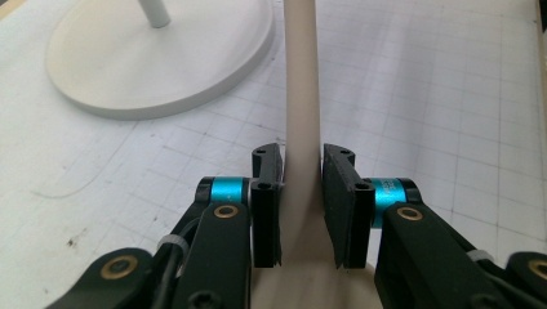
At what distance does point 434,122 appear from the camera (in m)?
0.193

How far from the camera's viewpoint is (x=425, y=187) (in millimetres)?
170

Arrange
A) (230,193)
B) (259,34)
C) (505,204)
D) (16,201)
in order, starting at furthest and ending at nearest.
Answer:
(259,34) → (16,201) → (505,204) → (230,193)

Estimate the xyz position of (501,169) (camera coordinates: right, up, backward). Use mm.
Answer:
(143, -10, -172)

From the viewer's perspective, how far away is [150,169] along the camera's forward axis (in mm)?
190

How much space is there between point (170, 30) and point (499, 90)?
0.882ft

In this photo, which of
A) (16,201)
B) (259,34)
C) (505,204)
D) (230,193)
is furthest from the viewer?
(259,34)

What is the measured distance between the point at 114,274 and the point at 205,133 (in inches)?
6.05

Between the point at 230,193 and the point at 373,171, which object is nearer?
the point at 230,193

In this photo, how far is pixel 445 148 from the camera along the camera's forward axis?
0.182m

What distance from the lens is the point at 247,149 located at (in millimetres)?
192

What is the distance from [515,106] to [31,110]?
1.215 feet

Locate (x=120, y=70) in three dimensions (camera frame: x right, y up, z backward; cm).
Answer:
(-12.3, 6.8, -22.6)

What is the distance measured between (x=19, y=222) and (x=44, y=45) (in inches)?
7.26

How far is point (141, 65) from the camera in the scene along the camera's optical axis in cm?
22.7

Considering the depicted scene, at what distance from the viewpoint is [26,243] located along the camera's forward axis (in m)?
0.170

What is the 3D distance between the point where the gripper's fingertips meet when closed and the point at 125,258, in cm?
7.0

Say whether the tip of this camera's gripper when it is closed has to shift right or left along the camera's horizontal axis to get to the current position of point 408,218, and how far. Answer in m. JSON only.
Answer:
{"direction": "right", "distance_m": 0.022}

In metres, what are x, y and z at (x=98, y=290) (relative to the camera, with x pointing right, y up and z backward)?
(-0.032, -0.025, -0.051)

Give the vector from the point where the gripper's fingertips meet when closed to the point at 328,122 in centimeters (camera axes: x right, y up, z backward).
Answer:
(2.9, 2.8, -8.6)

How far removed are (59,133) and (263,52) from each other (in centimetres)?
17.2

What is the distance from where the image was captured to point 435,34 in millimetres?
238

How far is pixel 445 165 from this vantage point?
0.577 feet

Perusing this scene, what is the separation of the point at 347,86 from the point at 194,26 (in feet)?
0.479

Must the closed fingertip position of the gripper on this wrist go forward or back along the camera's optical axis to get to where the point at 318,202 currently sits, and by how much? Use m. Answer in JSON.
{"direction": "back", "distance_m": 0.020}

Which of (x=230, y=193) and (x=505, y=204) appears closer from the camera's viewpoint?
(x=230, y=193)

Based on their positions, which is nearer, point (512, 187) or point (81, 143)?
point (512, 187)
